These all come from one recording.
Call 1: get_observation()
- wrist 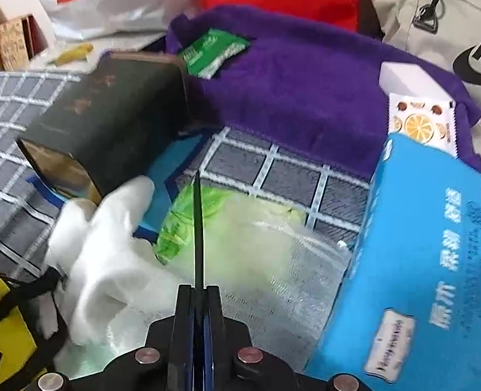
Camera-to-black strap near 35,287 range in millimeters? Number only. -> 146
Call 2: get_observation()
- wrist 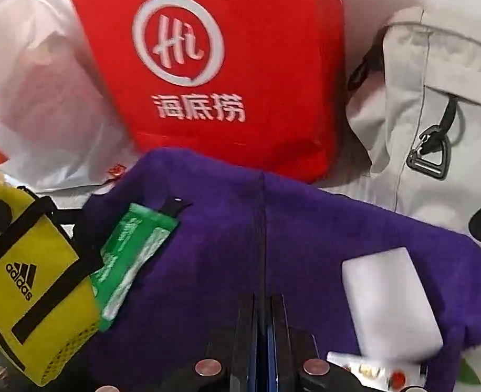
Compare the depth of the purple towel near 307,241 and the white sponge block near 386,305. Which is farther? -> purple towel
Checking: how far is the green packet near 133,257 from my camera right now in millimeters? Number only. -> 281
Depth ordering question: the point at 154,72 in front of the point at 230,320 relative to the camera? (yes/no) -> no
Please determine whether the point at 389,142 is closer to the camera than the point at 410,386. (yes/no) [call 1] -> no
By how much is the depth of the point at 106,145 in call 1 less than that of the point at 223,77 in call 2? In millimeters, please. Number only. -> 79
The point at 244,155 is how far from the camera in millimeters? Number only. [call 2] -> 307
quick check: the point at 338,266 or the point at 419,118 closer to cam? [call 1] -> point at 338,266
